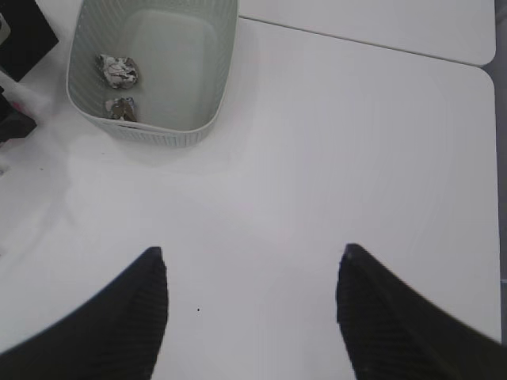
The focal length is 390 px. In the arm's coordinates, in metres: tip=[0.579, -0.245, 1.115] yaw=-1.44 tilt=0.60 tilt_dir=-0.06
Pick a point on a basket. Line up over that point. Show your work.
Basket: pixel (178, 41)
Spot straight below the gripper: (208, 243)
Gap right in the image ~ -0.040 m
Gap up in the image ~ 0.255 m
Image right, in the arm's axes = (cos(yaw), sin(yaw)) = (cos(-1.44), sin(-1.44)) = (0.130, -0.991)
Image up, in the arm's axes = (-sin(yaw), cos(yaw)) = (0.991, 0.130)
Move = gap right * image right + gap up * image up = -0.040 * (0.130, -0.991) + 0.255 * (0.991, 0.130) = (0.248, 0.073) m
Goal = tip + move = (0.579, -0.245) + (0.248, 0.073) = (0.827, -0.172) m
Distance to move = sqrt(0.248**2 + 0.073**2) = 0.259 m
Already lined up (within 0.02 m)? 0.259 >= 0.02, so no
